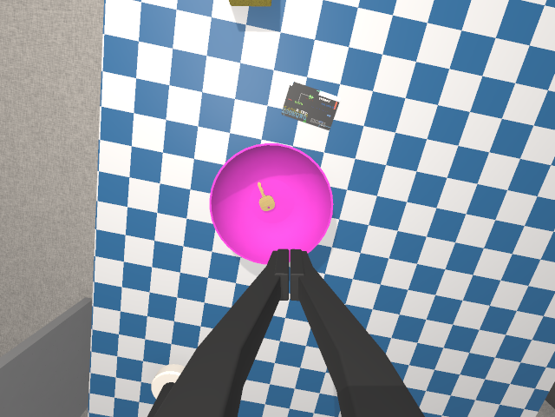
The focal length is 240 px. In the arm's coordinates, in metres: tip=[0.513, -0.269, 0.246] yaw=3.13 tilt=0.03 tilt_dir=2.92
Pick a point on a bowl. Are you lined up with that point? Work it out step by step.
Bowl: pixel (289, 193)
Where the gripper would land: (284, 196)
Error right in the image: about 0.007 m
Error up in the image: about 0.007 m
Image right, in the arm's axes = (cos(yaw), sin(yaw)) = (cos(3.13), sin(3.13)) = (-1.000, 0.012)
Image up, in the arm's axes = (-sin(yaw), cos(yaw)) = (-0.012, -1.000)
Move = error right * image right + error up * image up = 0.007 * (-1.000, 0.012) + 0.007 * (-0.012, -1.000) = (-0.007, -0.007) m
New position = tip + move = (0.513, -0.269) + (-0.007, -0.007) = (0.506, -0.276) m
Distance to move = sqrt((-0.007)^2 + (-0.007)^2) = 0.010 m
Lined up (within 0.02 m)? 0.010 < 0.02, so yes
